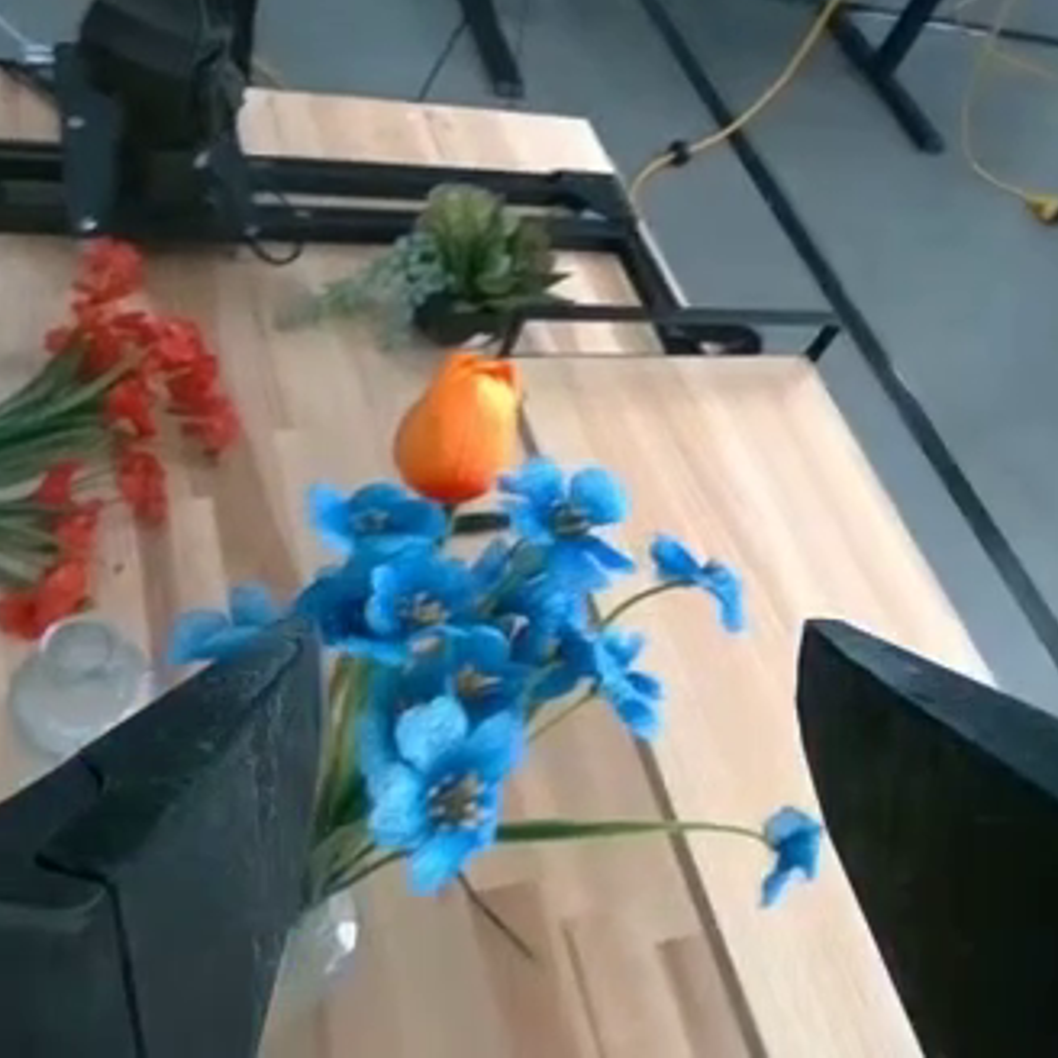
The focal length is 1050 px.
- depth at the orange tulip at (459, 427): 11 inches
